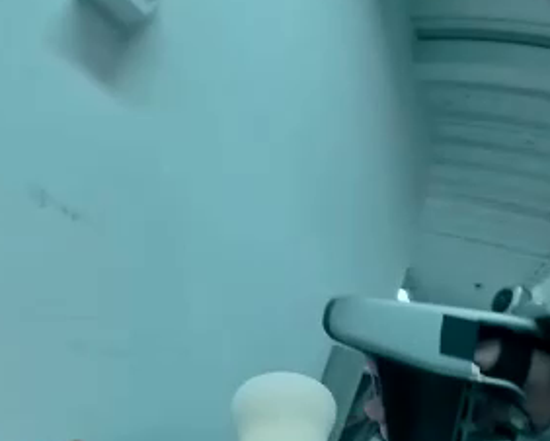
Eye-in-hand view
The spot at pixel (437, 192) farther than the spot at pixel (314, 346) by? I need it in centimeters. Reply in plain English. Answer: The spot at pixel (437, 192) is farther by 161.3 centimetres.
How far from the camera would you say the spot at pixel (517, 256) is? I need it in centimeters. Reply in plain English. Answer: Estimated at 244.6 centimetres.
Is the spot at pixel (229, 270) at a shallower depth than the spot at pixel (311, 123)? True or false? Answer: True
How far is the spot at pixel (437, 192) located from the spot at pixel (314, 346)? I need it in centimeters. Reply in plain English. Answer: Looks like 216.4 centimetres.
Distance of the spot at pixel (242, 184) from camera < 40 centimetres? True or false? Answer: False
